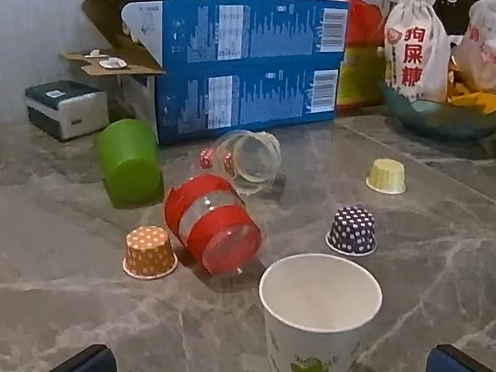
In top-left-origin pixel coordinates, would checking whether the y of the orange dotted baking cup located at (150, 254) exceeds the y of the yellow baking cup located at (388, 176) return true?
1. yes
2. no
1
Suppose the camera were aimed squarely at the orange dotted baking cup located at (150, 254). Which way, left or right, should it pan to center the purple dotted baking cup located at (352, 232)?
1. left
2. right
2
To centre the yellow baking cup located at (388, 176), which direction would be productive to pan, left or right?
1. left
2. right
2
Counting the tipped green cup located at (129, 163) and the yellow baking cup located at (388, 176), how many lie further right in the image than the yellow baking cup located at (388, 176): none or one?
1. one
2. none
2
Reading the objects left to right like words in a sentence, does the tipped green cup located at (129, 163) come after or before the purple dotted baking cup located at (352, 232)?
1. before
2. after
1
